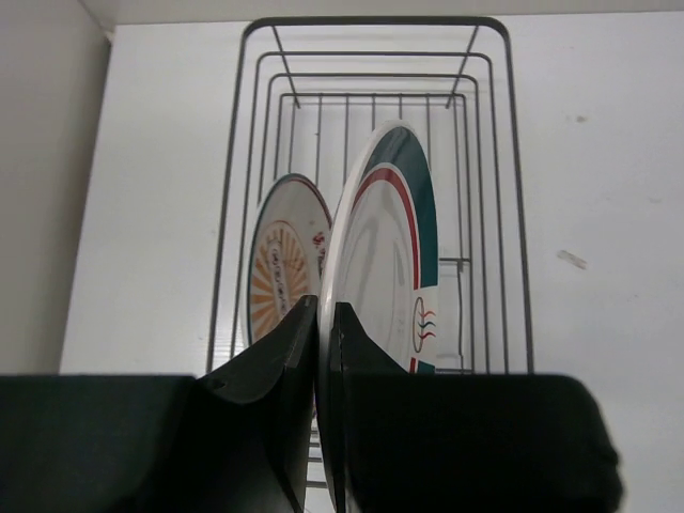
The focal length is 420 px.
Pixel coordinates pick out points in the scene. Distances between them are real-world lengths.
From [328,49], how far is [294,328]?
0.490 metres

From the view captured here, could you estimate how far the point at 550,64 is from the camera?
19.53 inches

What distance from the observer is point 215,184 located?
481mm

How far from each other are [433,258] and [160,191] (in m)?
0.353

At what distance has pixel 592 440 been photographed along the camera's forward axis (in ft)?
0.105

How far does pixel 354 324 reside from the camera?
0.377ft

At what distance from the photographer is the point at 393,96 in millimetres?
495

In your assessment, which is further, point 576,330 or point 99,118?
point 99,118

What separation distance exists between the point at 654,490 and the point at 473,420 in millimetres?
500

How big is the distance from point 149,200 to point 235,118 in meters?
0.137

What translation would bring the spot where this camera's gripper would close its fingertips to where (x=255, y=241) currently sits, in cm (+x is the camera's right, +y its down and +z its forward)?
(-5.2, -2.9, 13.3)

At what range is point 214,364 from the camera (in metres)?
0.433

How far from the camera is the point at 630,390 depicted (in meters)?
0.410

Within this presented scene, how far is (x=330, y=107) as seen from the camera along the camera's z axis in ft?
1.626

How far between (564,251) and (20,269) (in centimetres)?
56.5

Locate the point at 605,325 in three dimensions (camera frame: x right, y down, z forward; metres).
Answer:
(0.270, 0.067, 0.426)

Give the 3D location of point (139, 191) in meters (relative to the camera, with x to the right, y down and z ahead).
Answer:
(-0.235, -0.079, 0.484)

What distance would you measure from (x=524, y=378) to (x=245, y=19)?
0.601 meters

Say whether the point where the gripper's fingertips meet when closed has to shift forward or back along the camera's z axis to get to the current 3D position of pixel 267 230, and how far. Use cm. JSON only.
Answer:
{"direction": "forward", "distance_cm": 15.9}

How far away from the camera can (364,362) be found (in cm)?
8.7

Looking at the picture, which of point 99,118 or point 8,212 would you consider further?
point 99,118

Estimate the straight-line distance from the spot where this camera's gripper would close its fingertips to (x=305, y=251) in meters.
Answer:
0.232

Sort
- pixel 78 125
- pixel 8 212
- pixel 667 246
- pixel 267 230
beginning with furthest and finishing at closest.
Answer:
pixel 78 125, pixel 667 246, pixel 8 212, pixel 267 230

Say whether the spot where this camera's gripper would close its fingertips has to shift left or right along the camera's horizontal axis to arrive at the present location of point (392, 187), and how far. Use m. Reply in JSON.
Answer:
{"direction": "right", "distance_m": 0.032}

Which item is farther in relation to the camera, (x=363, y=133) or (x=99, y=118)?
(x=99, y=118)

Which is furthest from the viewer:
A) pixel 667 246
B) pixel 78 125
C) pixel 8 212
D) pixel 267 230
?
pixel 78 125

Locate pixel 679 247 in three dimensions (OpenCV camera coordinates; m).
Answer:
(0.357, -0.014, 0.440)
